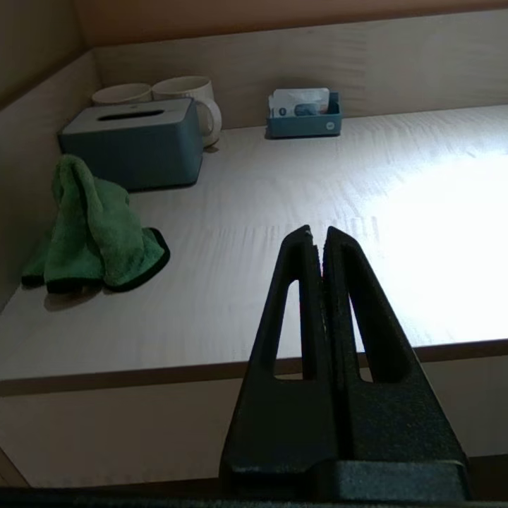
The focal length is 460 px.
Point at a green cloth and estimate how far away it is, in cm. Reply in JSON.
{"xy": [98, 249], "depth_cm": 45.0}
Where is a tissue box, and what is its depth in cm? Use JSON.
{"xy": [136, 142], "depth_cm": 57.6}
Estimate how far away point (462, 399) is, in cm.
39.6
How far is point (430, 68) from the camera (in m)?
0.745
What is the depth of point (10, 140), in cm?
47.3
